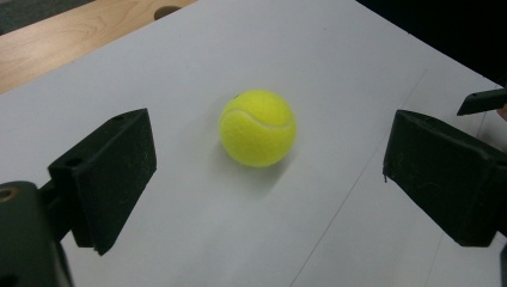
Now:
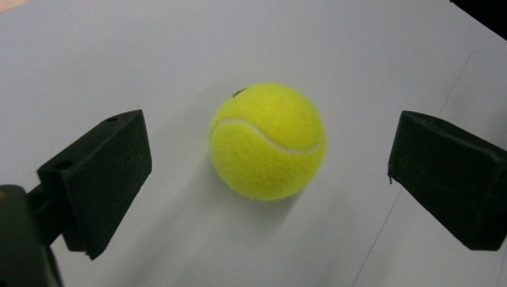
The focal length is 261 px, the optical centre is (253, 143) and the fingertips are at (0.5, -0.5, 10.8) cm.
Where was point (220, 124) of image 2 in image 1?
[226, 115]
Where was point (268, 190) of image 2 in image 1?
[257, 155]
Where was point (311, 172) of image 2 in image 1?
[286, 143]
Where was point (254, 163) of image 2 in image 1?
[247, 135]
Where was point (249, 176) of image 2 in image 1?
[244, 144]
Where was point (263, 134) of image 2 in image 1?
[252, 117]
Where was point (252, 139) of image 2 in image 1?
[245, 120]
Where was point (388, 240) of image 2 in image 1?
[353, 203]
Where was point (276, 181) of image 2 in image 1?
[262, 147]
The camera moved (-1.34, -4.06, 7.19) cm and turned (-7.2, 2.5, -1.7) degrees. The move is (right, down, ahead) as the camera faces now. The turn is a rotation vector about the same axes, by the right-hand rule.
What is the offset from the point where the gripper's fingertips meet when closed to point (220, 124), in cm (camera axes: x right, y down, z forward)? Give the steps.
Same point in image 1: (226, 115)
Lens distortion: small
Corrected for the turn = (226, 115) rotated by (7.2, -2.5, 1.7) degrees = (215, 80)
Shift in y = 80 - 124 = -44 px
Pixels from centre = 80 - 143 = -63 px
Depth = (focal length * move down - pixels from centre * move ahead) / shift = (261 * (-4.06) - (-63) * 7.19) / (-44) = (-1059.66 - (-452.97)) / (-44) = -606.69 / (-44) = 13.8 cm
Right of the camera = (x - centre x) * depth / focal length = (220 - 253) * 13.8 / 261 = -1.7 cm
Down from the camera = (y - centre y) * depth / focal length = (124 - 143) * 13.8 / 261 = -1.0 cm
Offset = (right, down, depth) - fingertips = (-1.7, -1.0, 13.8) - (0.5, -0.5, 10.8) = (-2.2, -0.5, 3.0) cm
Between the fingers? no
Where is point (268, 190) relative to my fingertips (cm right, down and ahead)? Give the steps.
Same point in image 1: (257, 155)
Lens distortion: small
Corrected for the turn = (257, 155) rotated by (7.2, -2.5, 1.7) degrees = (246, 122)
Shift in y = 122 - 190 = -68 px
Pixels from centre = 122 - 143 = -21 px
Depth = (focal length * move down - pixels from centre * move ahead) / shift = (261 * (-4.06) - (-21) * 7.19) / (-68) = (-1059.66 - (-150.99)) / (-68) = -908.67 / (-68) = 13.4 cm
Right of the camera = (x - centre x) * depth / focal length = (268 - 253) * 13.4 / 261 = 0.8 cm
Down from the camera = (y - centre y) * depth / focal length = (190 - 143) * 13.4 / 261 = 2.4 cm
Offset = (right, down, depth) - fingertips = (0.8, 2.4, 13.4) - (0.5, -0.5, 10.8) = (0.3, 2.9, 2.6) cm
Between the fingers? no
